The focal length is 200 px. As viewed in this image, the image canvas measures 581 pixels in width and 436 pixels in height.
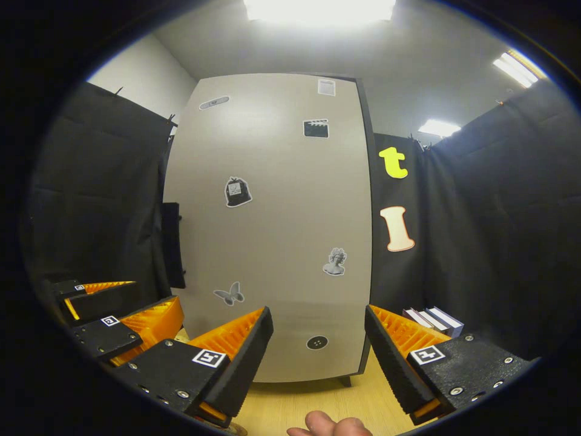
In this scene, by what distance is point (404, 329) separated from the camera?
0.085 metres

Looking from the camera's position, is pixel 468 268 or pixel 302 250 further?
pixel 468 268

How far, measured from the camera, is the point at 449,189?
2.690 feet

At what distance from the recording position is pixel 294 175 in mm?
271

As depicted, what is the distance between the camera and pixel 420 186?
3.343ft

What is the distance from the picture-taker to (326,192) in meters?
0.268

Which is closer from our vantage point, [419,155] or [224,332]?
[224,332]

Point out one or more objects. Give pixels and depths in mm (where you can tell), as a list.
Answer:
- cabinet (273,223): 266 mm
- light wooden tabletop (321,396)

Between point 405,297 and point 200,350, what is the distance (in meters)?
1.046

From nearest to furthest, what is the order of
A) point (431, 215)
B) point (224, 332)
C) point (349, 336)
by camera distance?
point (224, 332), point (349, 336), point (431, 215)

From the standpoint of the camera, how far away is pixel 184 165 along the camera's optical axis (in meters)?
0.277

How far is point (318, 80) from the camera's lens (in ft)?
0.931

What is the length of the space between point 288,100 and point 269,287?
1.123 ft

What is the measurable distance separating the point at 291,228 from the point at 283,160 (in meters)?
0.113

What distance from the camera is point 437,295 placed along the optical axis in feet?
2.362

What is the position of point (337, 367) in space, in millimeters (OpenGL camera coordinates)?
(73, -311, -248)

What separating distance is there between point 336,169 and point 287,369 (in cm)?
39.4

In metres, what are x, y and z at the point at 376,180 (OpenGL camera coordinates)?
(0.127, 0.065, -0.267)
